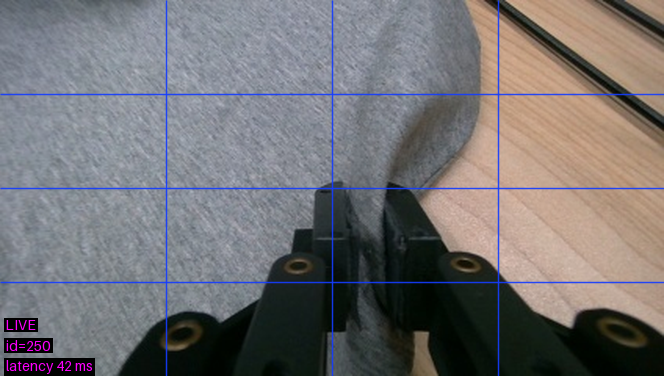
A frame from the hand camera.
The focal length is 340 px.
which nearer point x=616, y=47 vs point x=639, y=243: point x=639, y=243
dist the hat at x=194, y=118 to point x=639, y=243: 15.0 cm
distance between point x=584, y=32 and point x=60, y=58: 22.1 cm
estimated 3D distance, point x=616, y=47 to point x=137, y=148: 18.3 cm
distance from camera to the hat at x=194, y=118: 12.1 cm
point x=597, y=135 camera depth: 11.9 cm
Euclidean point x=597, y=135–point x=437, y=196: 6.4 cm
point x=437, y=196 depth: 10.9 cm
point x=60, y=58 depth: 14.8 cm
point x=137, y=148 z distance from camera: 11.7 cm
